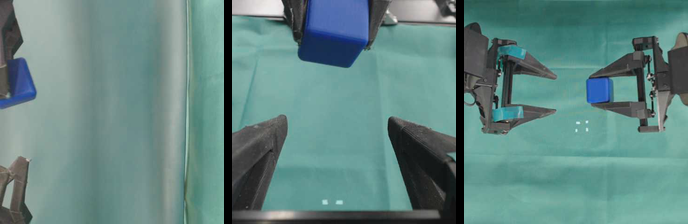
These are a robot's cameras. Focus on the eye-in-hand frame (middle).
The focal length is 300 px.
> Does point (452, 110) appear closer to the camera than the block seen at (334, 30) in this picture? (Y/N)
N
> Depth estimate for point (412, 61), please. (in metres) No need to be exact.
about 0.60 m
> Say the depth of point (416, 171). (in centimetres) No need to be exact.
about 14 cm
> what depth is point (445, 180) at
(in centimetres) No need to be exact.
about 10 cm
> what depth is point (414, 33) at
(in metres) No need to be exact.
about 0.64 m
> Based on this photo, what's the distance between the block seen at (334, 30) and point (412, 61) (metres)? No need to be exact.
about 0.47 m
